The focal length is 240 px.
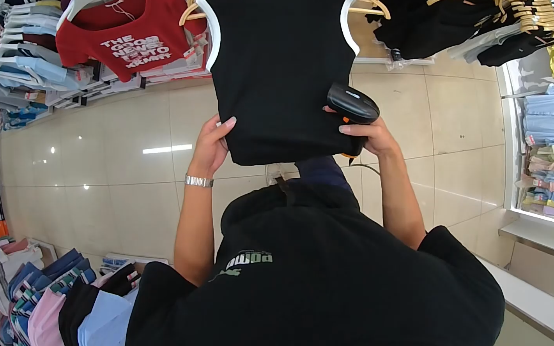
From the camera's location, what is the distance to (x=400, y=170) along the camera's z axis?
16.95 inches

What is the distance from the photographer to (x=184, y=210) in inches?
17.36

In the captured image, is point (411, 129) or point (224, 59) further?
point (411, 129)

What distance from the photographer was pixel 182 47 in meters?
0.652

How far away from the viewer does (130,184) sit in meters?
1.322

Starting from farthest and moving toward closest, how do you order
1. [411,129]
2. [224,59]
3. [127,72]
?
[411,129]
[127,72]
[224,59]

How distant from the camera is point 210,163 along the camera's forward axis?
458 mm

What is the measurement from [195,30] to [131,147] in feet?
3.429

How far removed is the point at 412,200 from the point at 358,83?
1069mm

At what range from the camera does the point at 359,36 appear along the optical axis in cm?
112.5

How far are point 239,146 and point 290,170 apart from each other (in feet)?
2.859

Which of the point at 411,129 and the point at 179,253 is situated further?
the point at 411,129

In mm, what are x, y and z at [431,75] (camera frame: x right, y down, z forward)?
(1054, -648, 1284)

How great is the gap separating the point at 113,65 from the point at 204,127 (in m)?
0.494

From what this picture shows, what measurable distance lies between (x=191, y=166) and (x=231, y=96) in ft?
0.506

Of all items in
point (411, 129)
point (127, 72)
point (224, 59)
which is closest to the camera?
point (224, 59)

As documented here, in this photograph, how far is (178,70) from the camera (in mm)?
981

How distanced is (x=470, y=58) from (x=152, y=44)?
1.316 metres

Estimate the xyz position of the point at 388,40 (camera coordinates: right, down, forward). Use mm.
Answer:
(388, -458, 672)

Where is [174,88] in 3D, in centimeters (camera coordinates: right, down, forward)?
(-63.7, -49.7, 130.5)

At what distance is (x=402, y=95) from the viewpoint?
4.341ft

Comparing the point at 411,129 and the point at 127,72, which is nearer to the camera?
the point at 127,72

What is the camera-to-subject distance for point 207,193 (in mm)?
467
